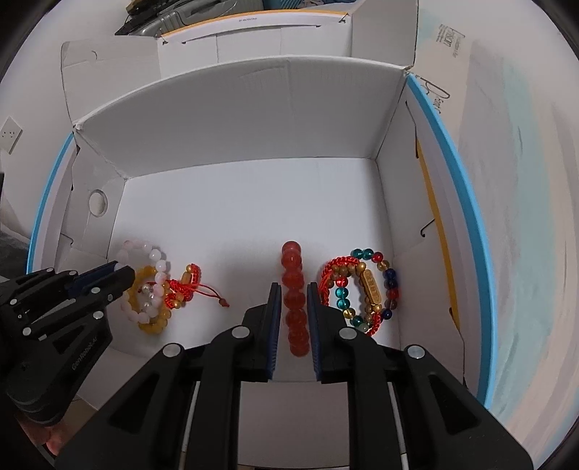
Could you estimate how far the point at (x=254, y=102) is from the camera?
The depth is 16.0 centimeters.
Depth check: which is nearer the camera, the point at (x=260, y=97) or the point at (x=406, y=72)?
It's the point at (x=406, y=72).
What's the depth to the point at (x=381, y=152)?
Its depth is about 21.0 centimeters.
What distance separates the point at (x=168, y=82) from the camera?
The camera is 12.6 centimeters from the point at (x=168, y=82).
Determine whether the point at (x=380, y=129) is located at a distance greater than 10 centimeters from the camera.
Yes.
